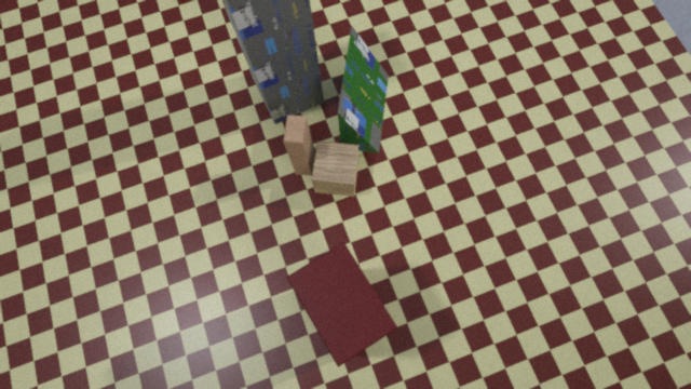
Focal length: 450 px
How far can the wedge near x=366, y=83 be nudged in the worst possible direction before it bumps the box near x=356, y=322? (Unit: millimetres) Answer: 102
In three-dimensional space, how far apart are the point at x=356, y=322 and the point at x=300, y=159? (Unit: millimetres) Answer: 153
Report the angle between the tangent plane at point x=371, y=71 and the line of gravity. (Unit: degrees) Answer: 27
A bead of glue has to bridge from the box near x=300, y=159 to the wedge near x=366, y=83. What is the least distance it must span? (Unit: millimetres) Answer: 22
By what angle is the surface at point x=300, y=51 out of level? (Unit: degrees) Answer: 90
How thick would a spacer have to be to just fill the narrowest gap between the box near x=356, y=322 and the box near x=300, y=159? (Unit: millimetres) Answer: 85
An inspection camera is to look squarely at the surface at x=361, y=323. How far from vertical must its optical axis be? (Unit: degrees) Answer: 0
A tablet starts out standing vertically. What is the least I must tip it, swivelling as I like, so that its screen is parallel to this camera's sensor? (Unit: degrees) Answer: 73
